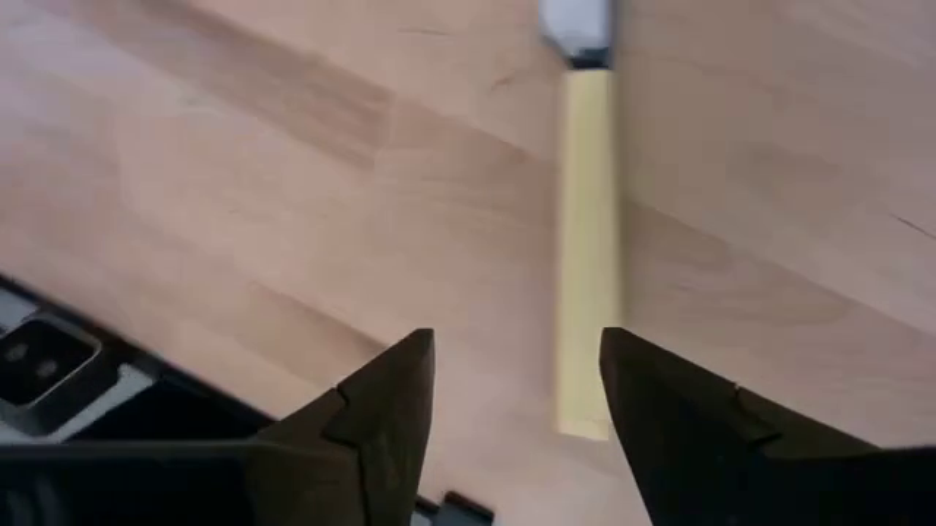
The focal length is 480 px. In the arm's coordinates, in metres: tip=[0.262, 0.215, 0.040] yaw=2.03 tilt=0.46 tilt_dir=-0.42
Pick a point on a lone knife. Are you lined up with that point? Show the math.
Lone knife: pixel (588, 250)
Going straight down, the gripper lands at: (555, 254)
Error right in the image ~ 0.009 m
Error up in the image ~ 0.008 m
Image right, in the arm's axes = (cos(yaw), sin(yaw)) = (cos(2.03), sin(2.03)) = (-0.443, 0.896)
Image up, in the arm's axes = (-sin(yaw), cos(yaw)) = (-0.896, -0.443)
Move = error right * image right + error up * image up = 0.009 * (-0.443, 0.896) + 0.008 * (-0.896, -0.443) = (-0.011, 0.005) m
Target = tip + move = (0.262, 0.215) + (-0.011, 0.005) = (0.251, 0.220) m
Distance to move = sqrt((-0.011)**2 + 0.005**2) = 0.012 m
Lined up (within 0.02 m)? 0.012 < 0.02, so yes
